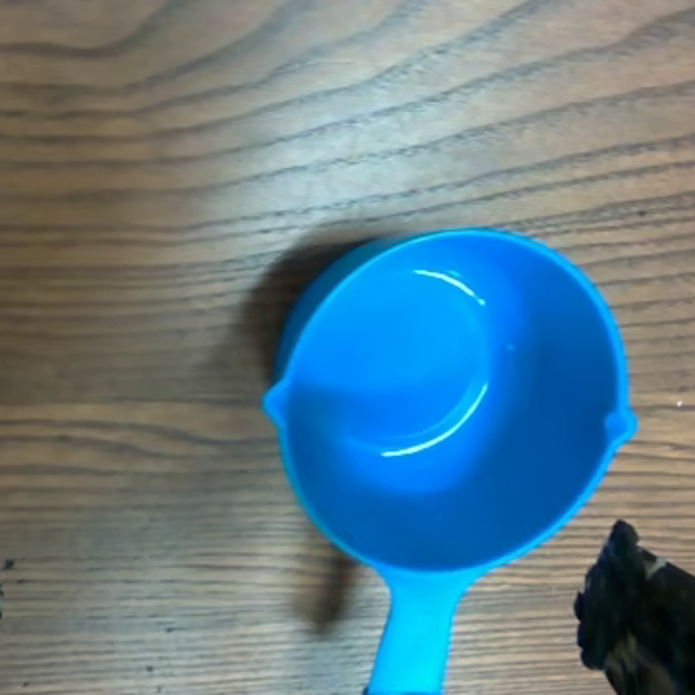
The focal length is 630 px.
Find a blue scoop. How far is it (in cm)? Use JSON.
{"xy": [446, 402], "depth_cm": 19.6}
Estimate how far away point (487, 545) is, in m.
0.163
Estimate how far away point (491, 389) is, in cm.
19.5
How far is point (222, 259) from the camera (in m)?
0.180
